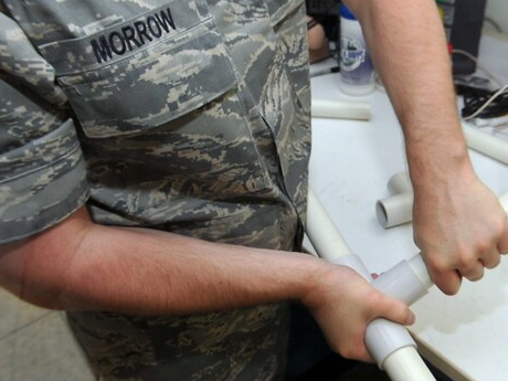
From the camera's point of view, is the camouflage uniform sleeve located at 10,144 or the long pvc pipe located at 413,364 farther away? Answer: The long pvc pipe.
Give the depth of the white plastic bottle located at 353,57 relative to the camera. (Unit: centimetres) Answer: 115.1 cm.
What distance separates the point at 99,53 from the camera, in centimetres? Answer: 66.7 cm.
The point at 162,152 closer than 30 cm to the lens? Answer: No.
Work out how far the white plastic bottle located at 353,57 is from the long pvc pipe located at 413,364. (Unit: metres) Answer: 0.612 m.
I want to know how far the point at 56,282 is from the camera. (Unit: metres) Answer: 0.691 m.
